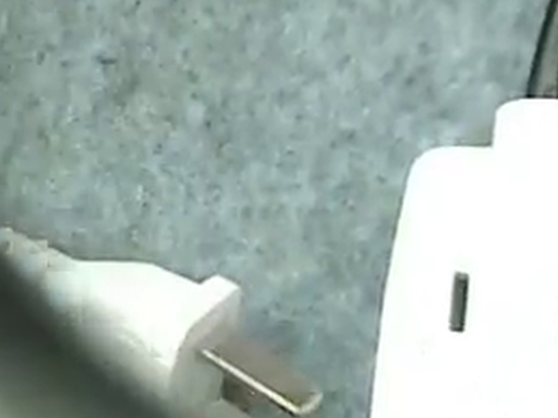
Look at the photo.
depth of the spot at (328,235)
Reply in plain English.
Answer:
12 cm from the camera.
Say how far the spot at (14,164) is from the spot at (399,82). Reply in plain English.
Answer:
My estimate is 5 cm.
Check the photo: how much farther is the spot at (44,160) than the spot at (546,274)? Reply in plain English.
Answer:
By about 3 cm.
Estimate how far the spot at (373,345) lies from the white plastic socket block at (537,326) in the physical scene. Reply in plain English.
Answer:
About 2 cm apart.
